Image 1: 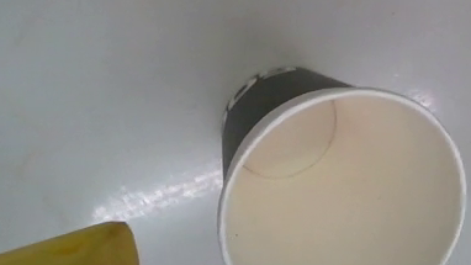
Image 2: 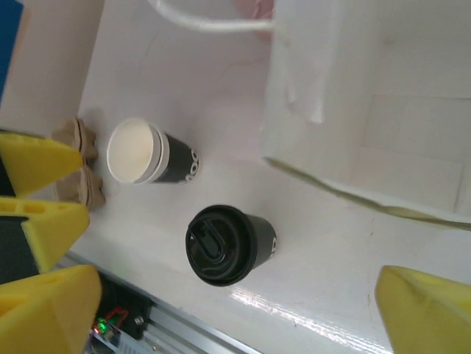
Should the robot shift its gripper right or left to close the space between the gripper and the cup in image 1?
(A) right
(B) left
(A)

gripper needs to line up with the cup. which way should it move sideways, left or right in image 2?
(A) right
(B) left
(B)

